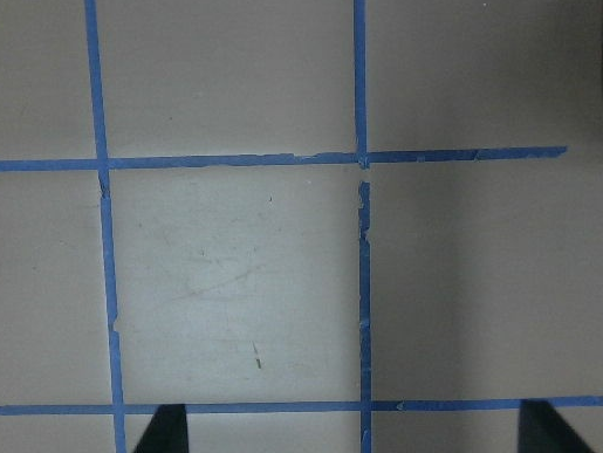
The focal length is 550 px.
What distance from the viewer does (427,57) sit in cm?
46.8

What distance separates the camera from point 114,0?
0.47 meters

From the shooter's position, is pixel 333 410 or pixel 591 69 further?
pixel 333 410

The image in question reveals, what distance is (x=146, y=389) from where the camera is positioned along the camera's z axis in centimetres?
52.5

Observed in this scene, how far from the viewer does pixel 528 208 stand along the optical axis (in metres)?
0.49

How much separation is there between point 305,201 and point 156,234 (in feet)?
0.46

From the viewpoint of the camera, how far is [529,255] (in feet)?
1.62

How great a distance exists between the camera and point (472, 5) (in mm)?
459

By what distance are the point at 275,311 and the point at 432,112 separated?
0.23 meters

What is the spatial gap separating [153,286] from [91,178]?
11.2 cm

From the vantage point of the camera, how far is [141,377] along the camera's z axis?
0.52 meters

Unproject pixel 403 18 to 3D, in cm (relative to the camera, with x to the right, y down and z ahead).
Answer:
(8.7, -17.8, 46.3)

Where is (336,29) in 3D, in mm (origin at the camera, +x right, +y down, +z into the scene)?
(30, -169, 466)

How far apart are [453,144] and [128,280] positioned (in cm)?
32.0

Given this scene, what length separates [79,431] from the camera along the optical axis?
53.4 centimetres

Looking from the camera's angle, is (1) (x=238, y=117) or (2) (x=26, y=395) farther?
(2) (x=26, y=395)

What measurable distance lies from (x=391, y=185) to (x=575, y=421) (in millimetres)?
287

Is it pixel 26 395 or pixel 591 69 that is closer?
pixel 591 69

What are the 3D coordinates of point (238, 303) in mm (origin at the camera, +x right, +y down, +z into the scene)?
(-58, 71, 509)

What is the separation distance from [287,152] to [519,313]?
0.26 metres

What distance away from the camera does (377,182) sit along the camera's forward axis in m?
0.49
